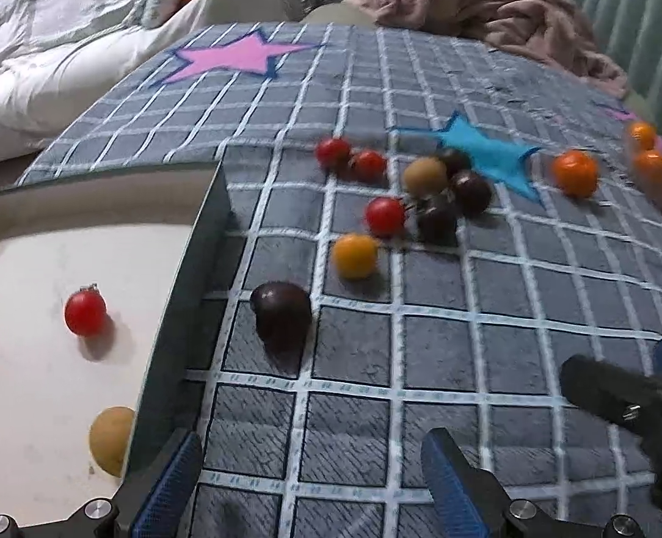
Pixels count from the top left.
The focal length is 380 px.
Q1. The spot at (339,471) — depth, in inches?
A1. 5.0 in

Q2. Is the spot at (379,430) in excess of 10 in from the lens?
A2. no

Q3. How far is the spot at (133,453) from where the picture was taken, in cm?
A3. 9.9 cm

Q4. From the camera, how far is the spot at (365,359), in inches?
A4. 6.3 in

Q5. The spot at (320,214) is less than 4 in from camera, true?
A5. no

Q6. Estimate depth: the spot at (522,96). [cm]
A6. 37.5 cm

